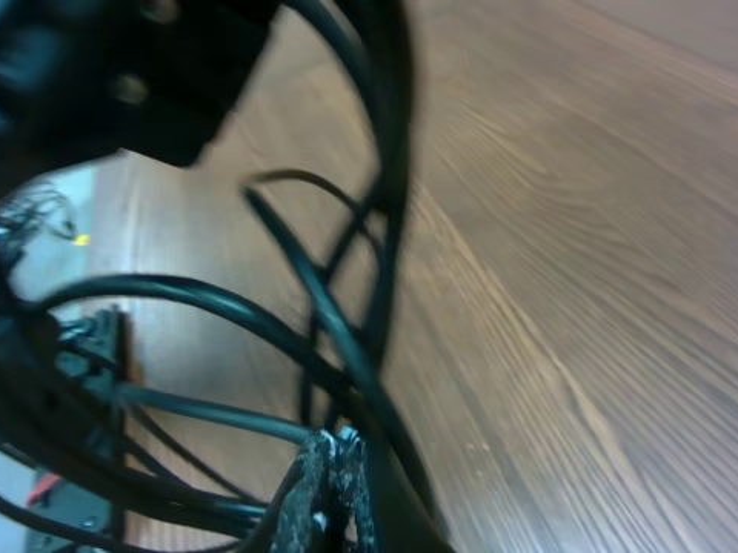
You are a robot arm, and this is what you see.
<question>Taking point (601,473) as the closer one, how much farther is point (435,228)?</question>
<answer>18.7 cm</answer>
<question>What depth does the camera see point (506,409) at?</question>
<answer>37.8 cm</answer>
<question>please estimate depth for point (634,188)</question>
<answer>49.2 cm</answer>
